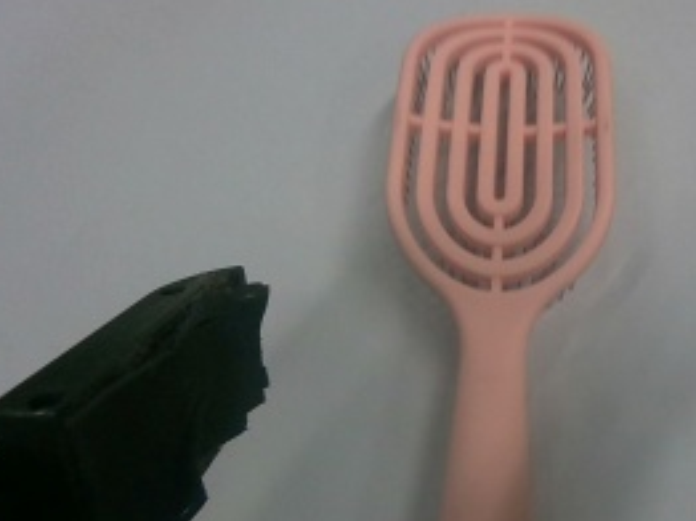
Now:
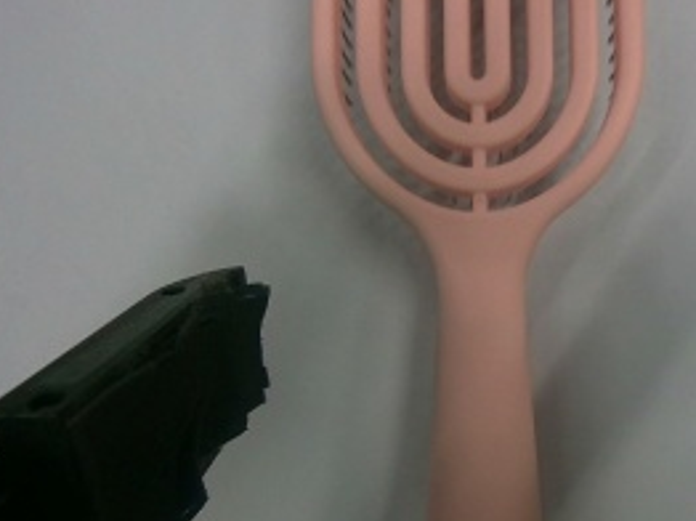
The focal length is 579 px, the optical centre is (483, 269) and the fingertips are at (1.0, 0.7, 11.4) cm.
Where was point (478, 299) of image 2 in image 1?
[491, 355]
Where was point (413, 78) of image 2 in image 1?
[453, 195]
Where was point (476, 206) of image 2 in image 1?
[494, 287]
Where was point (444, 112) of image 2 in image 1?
[474, 220]
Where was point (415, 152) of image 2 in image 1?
[452, 246]
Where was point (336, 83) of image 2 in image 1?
[401, 196]
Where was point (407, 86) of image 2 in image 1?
[449, 200]
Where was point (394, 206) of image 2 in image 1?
[432, 284]
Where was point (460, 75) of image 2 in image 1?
[487, 198]
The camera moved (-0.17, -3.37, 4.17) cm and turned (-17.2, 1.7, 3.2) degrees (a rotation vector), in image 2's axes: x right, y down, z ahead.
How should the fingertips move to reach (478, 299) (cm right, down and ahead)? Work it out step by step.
Same point in image 1: (491, 355)
Lens distortion: small
Corrected for the turn = (491, 355) rotated by (17.2, -1.7, -3.2) degrees = (474, 180)
Parallax in y = 180 − 299 = -119 px
Pixels from centre = 180 − 269 = -89 px
Depth = (focal length × move down − pixels from centre × move ahead) / parallax = (579 × (-3.37) − (-89) × 4.17) / (-119) = (-1951.23 − (-371.13)) / (-119) = -1580.1 / (-119) = 13.3 cm
Right of the camera = (x − centre x) × depth / focal length = (478 − 483) × 13.3 / 579 = -0.1 cm
Down from the camera = (y − centre y) × depth / focal length = (299 − 269) × 13.3 / 579 = 0.7 cm
From the fingertips = (right, down, depth) − fingertips = (-0.1, 0.7, 13.3) − (1.0, 0.7, 11.4) = (-1.1, 0.0, 1.9) cm
Would the fingertips close on that exact spot? no
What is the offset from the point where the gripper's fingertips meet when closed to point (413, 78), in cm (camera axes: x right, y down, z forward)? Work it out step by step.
Same point in image 1: (453, 195)
Lens distortion: small
Corrected for the turn = (453, 195) rotated by (17.2, -1.7, -3.2) degrees = (423, 8)
Parallax in y = 8 − 78 = -70 px
Pixels from centre = 8 − 269 = -261 px
Depth = (focal length × move down − pixels from centre × move ahead) / parallax = (579 × (-3.37) − (-261) × 4.17) / (-70) = (-1951.23 − (-1088.37)) / (-70) = -862.86 / (-70) = 12.3 cm
Right of the camera = (x − centre x) × depth / focal length = (413 − 483) × 12.3 / 579 = -1.5 cm
Down from the camera = (y − centre y) × depth / focal length = (78 − 269) × 12.3 / 579 = -4.1 cm
From the fingertips = (right, down, depth) − fingertips = (-1.5, -4.1, 12.3) − (1.0, 0.7, 11.4) = (-2.5, -4.8, 0.9) cm
Would the fingertips close on that exact spot? no
